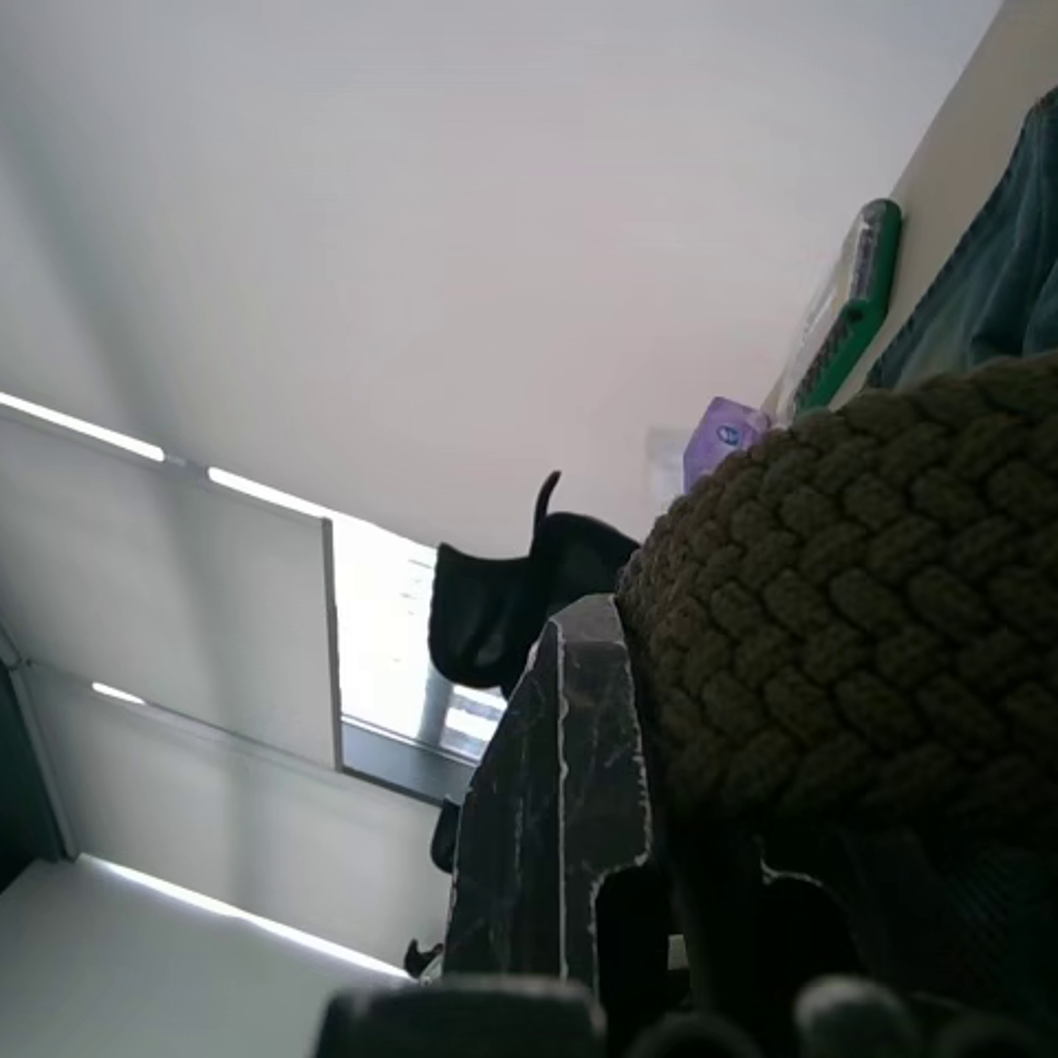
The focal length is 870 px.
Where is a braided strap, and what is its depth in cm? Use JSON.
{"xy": [977, 605], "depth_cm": 6.0}
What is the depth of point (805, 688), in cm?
6.2
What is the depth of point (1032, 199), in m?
0.346
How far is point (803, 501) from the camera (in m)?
0.068
